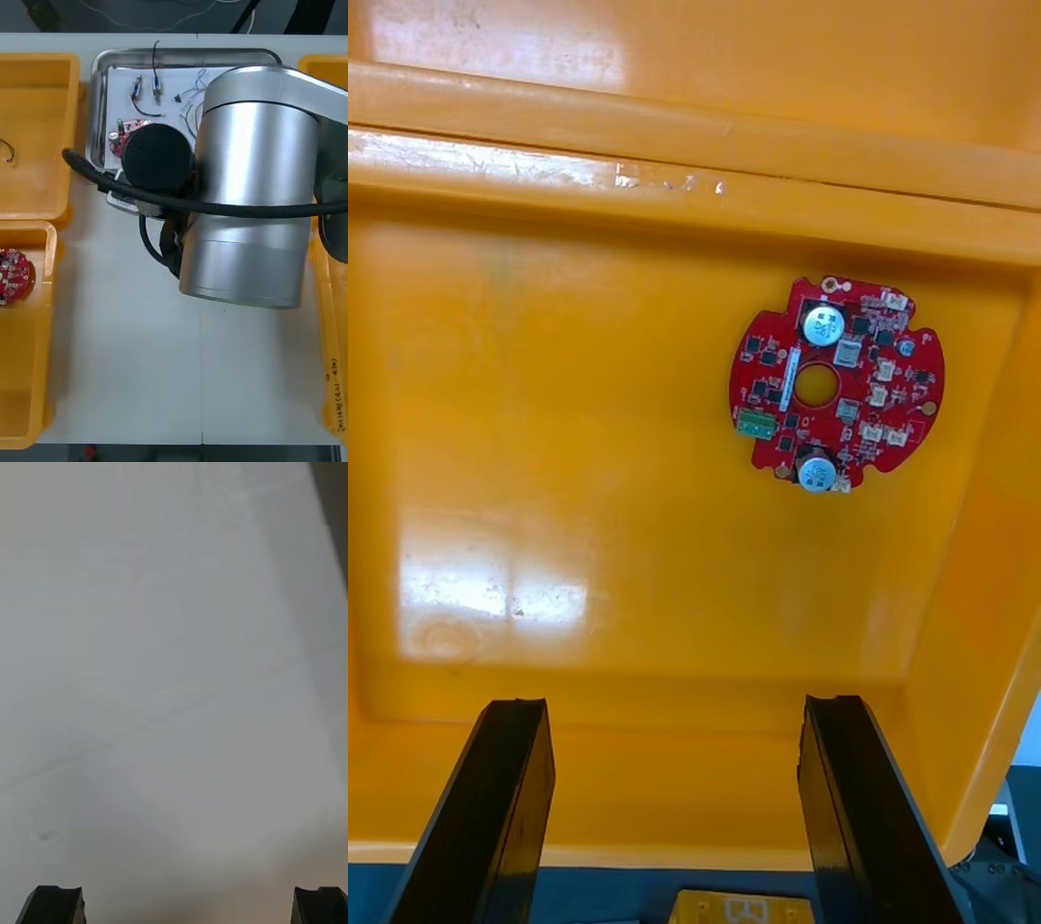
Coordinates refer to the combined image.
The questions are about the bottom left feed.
Roughly how far is point (298, 639) from point (61, 644) in the actual scene?
1: 12.8 centimetres
2: 27.1 centimetres
1
Report the depth value at point (61, 644).
1: 4.2 centimetres
2: 23.7 centimetres
3: 13.3 centimetres
4: 7.4 centimetres
2
What distance is point (117, 611) from the camera at?
1: 12.3 centimetres
2: 3.3 centimetres
3: 6.4 centimetres
4: 23.7 centimetres
4
I want to know how far point (275, 585) is from the camera.
1: 11.8 centimetres
2: 5.6 centimetres
3: 51.6 centimetres
4: 24.7 centimetres
4
Camera-to-point (68, 801) range?
1: 26.0 centimetres
2: 41.2 centimetres
1
what is distance of point (298, 639) to the camera
1: 40.0 centimetres
2: 10.6 centimetres
3: 25.7 centimetres
4: 16.5 centimetres
3
Where along the depth axis is point (313, 833), counting from the camera?
1: 13.6 centimetres
2: 19.9 centimetres
3: 29.2 centimetres
4: 9.3 centimetres
3
